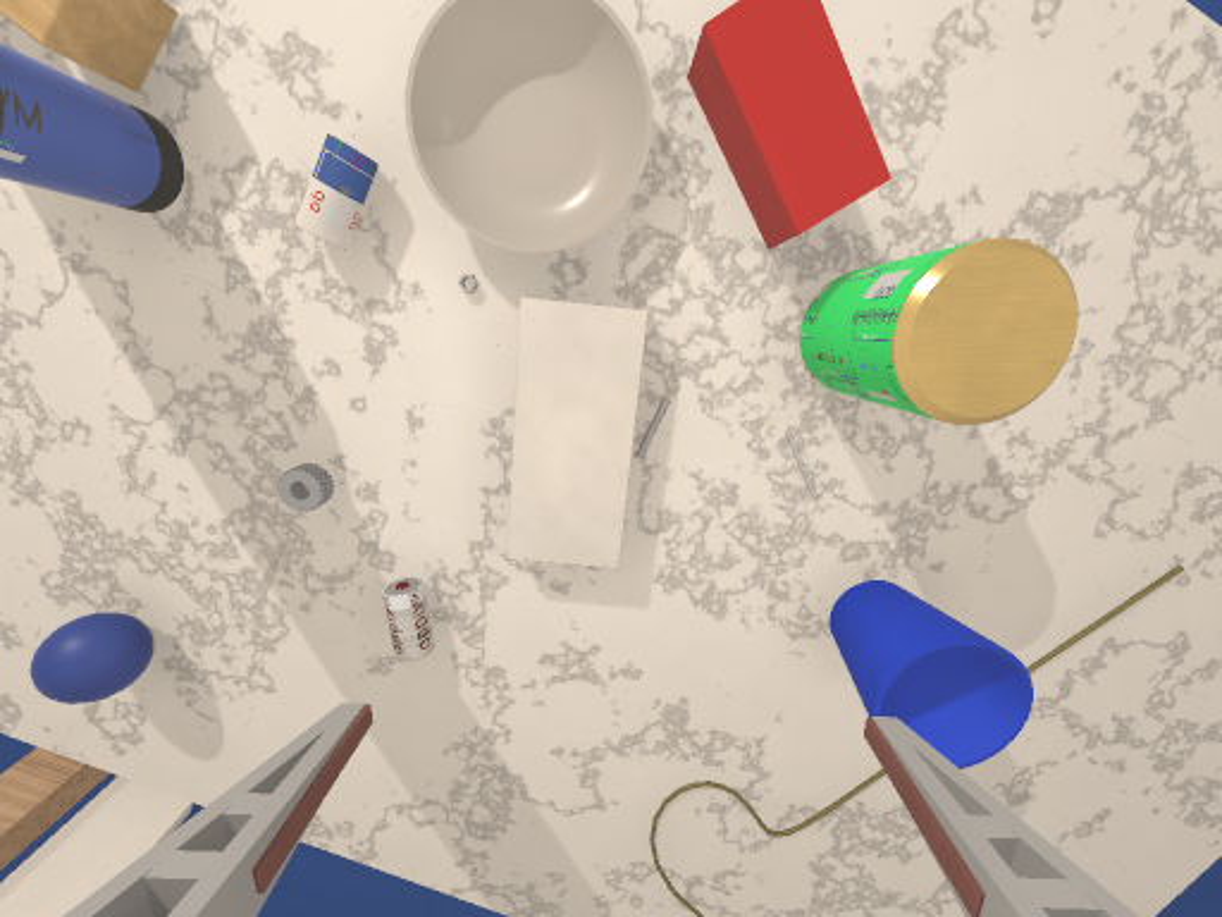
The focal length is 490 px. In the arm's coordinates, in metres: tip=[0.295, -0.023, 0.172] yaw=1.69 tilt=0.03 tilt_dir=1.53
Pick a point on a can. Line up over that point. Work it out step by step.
Can: pixel (946, 330)
Where the gripper would land: (611, 451)
Offset right in the image: about 0.132 m
Offset up in the image: about 0.072 m
Image right, in the arm's axes = (cos(yaw), sin(yaw)) = (cos(1.69), sin(1.69)) = (-0.119, 0.993)
Image up, in the arm's axes = (-sin(yaw), cos(yaw)) = (-0.993, -0.119)
Move = offset right * image right + offset up * image up = 0.132 * (-0.119, 0.993) + 0.072 * (-0.993, -0.119) = (-0.087, 0.123) m
Target = tip + move = (0.295, -0.023) + (-0.087, 0.123) = (0.208, 0.100) m
Length of the move = sqrt((-0.087)^2 + 0.123^2) = 0.151 m
Lined up before moving (within 0.02 m)? 0.151 >= 0.02, so no
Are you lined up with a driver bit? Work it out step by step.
Driver bit: pixel (652, 428)
Where the gripper would land: (611, 451)
Offset right in the image: about 0.025 m
Offset up in the image: about 0.010 m
Image right, in the arm's axes = (cos(yaw), sin(yaw)) = (cos(1.69), sin(1.69)) = (-0.119, 0.993)
Image up, in the arm's axes = (-sin(yaw), cos(yaw)) = (-0.993, -0.119)
Move = offset right * image right + offset up * image up = 0.025 * (-0.119, 0.993) + 0.010 * (-0.993, -0.119) = (-0.013, 0.024) m
Target = tip + move = (0.295, -0.023) + (-0.013, 0.024) = (0.282, 0.001) m
Length of the move = sqrt((-0.013)^2 + 0.024^2) = 0.027 m
Lined up (within 0.02 m)? 0.027 >= 0.02, so no
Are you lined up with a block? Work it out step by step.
Block: pixel (786, 113)
Where the gripper would land: (611, 451)
Offset right in the image: about 0.081 m
Offset up in the image: about 0.170 m
Image right, in the arm's axes = (cos(yaw), sin(yaw)) = (cos(1.69), sin(1.69)) = (-0.119, 0.993)
Image up, in the arm's axes = (-sin(yaw), cos(yaw)) = (-0.993, -0.119)
Move = offset right * image right + offset up * image up = 0.081 * (-0.119, 0.993) + 0.170 * (-0.993, -0.119) = (-0.178, 0.060) m
Target = tip + move = (0.295, -0.023) + (-0.178, 0.060) = (0.117, 0.037) m
Length of the move = sqrt((-0.178)^2 + 0.060^2) = 0.188 m
Lined up (within 0.02 m)? 0.188 >= 0.02, so no
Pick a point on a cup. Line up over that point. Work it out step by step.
Cup: pixel (939, 686)
Where the gripper would land: (611, 451)
Offset right in the image: about 0.213 m
Offset up in the image: about -0.151 m
Image right, in the arm's axes = (cos(yaw), sin(yaw)) = (cos(1.69), sin(1.69)) = (-0.119, 0.993)
Image up, in the arm's axes = (-sin(yaw), cos(yaw)) = (-0.993, -0.119)
Move = offset right * image right + offset up * image up = 0.213 * (-0.119, 0.993) + (-0.151) * (-0.993, -0.119) = (0.125, 0.229) m
Target = tip + move = (0.295, -0.023) + (0.125, 0.229) = (0.420, 0.206) m
Length of the move = sqrt(0.125^2 + 0.229^2) = 0.261 m
Lined up before moving (within 0.02 m)? 0.261 >= 0.02, so no
